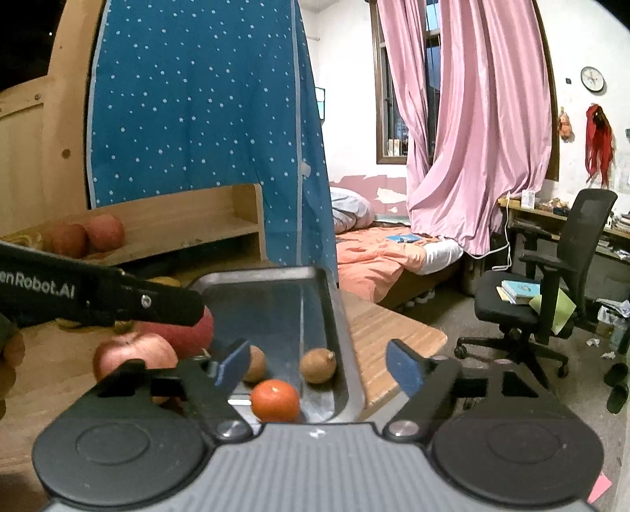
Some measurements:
Between the metal tray near column 339, row 315 and point column 302, row 297, what's closest to the camera?
metal tray near column 339, row 315
Looking at this photo, what's the depth of the office chair near column 551, row 276 (m)?
0.709
Range to point column 486, row 182 (m)?
1.708
Which is the closer of the two, point column 261, row 246 or point column 382, row 141?
point column 261, row 246
